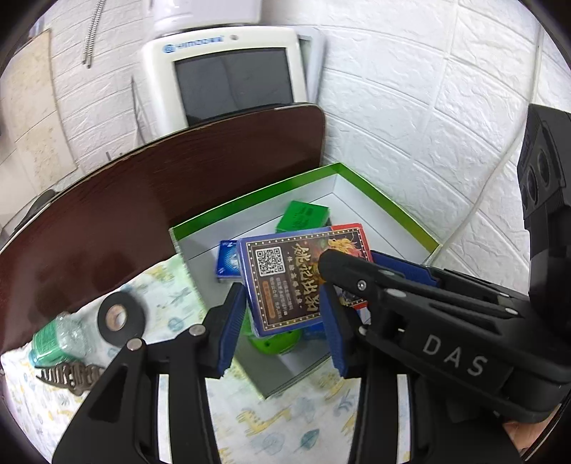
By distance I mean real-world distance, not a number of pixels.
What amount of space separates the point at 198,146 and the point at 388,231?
0.283m

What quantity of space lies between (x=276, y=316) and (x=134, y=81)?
2.125ft

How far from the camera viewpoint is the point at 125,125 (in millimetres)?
471

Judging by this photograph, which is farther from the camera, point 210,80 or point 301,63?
point 301,63

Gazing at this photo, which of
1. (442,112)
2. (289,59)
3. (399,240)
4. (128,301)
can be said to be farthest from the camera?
(399,240)

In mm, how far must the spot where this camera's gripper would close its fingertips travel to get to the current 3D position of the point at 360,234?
61

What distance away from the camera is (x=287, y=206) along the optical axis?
33.5 cm

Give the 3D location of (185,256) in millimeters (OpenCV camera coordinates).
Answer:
(-136, 28, 267)

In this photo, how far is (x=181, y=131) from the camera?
17.8cm

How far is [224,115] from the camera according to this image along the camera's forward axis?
0.230 meters

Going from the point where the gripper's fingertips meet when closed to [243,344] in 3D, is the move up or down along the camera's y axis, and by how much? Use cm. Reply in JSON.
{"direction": "down", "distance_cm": 8.6}

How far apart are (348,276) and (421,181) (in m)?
0.221

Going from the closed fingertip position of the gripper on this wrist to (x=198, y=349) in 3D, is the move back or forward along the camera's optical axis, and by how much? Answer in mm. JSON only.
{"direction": "back", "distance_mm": 64}

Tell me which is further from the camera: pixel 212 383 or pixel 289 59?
pixel 289 59

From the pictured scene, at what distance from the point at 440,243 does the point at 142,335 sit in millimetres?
408

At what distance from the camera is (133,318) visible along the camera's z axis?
200 mm

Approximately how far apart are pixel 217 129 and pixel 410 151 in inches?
9.11

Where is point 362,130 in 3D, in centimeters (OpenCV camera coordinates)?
(10.6, -15.0, 27.7)

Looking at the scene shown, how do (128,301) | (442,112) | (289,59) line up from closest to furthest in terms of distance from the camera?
(442,112)
(128,301)
(289,59)

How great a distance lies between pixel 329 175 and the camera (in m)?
0.346

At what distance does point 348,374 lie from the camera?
62 mm

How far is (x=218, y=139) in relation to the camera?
0.207 meters

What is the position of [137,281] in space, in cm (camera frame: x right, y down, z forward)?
(-19.6, 6.1, 23.3)

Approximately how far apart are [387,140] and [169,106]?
272mm

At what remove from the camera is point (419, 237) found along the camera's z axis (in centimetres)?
26.7

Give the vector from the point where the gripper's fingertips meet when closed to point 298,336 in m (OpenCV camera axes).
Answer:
(0.010, 0.064, 0.066)
